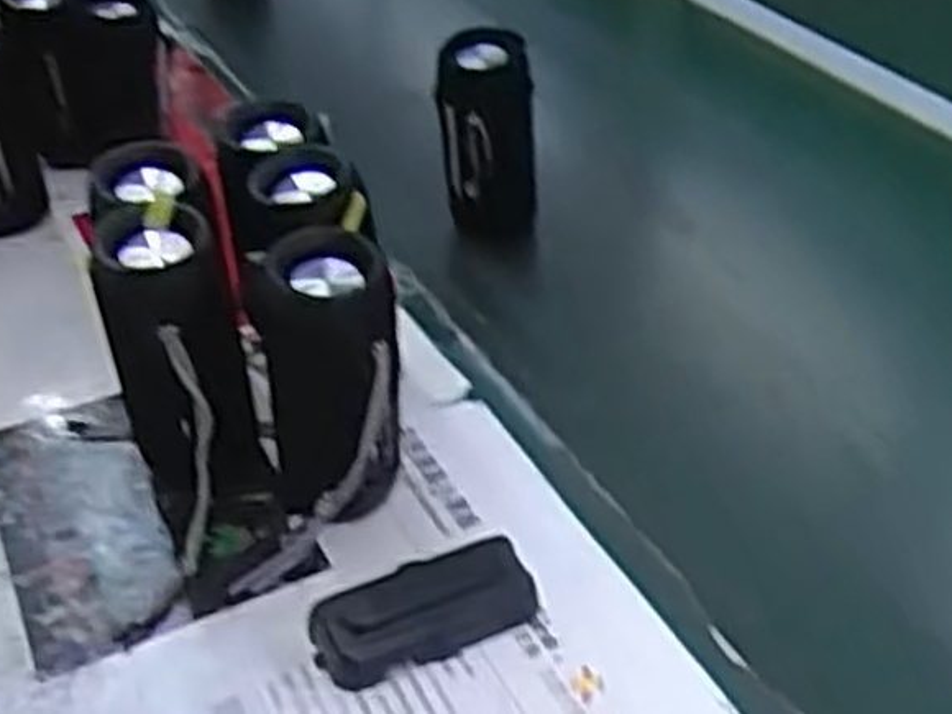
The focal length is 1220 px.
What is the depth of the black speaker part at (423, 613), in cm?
59.5
